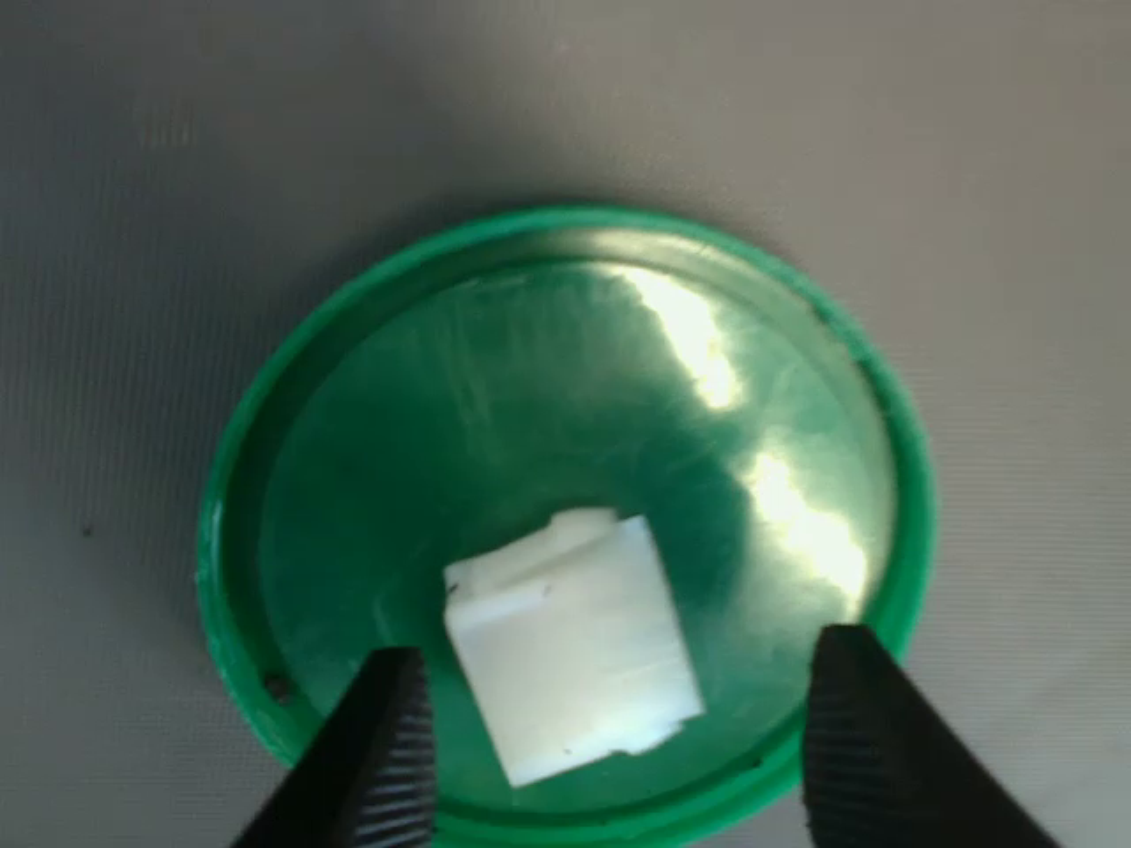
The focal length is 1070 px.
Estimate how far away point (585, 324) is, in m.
0.12
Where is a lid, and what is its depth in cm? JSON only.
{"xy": [478, 407], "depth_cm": 12.4}
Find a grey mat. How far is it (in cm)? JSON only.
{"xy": [992, 159], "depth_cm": 12.2}
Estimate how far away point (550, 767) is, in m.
0.13
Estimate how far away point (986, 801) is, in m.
0.09
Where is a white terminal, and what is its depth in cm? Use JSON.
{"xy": [571, 645], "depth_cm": 12.6}
